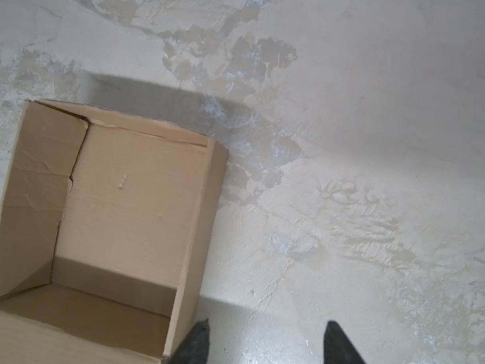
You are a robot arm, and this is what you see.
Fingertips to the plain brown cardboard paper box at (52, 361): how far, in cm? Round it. 20 centimeters
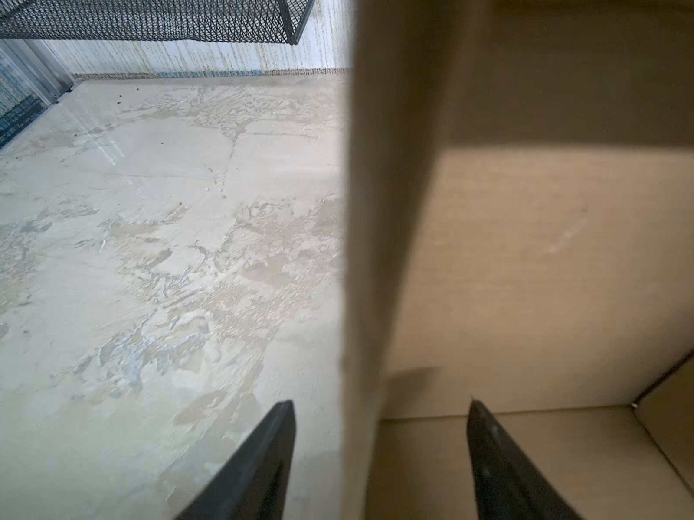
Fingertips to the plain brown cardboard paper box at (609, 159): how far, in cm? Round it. 10 centimeters
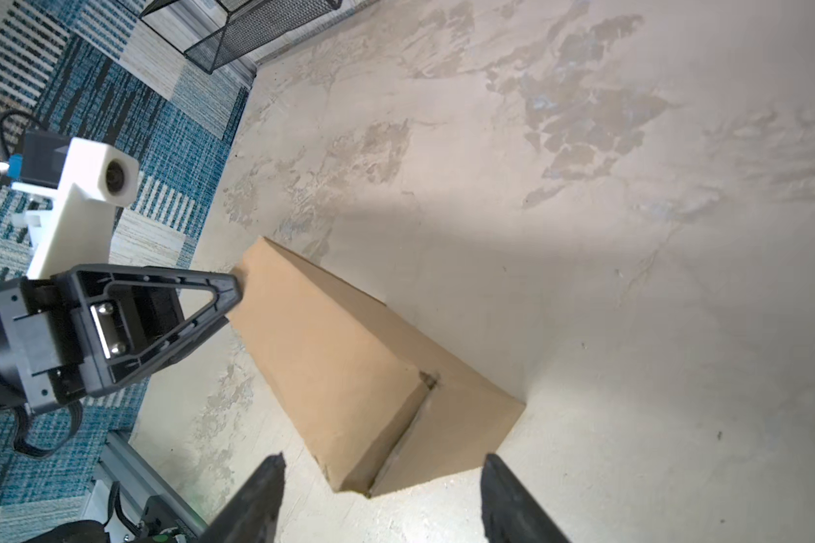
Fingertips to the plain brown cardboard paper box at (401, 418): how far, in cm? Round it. 3 centimeters
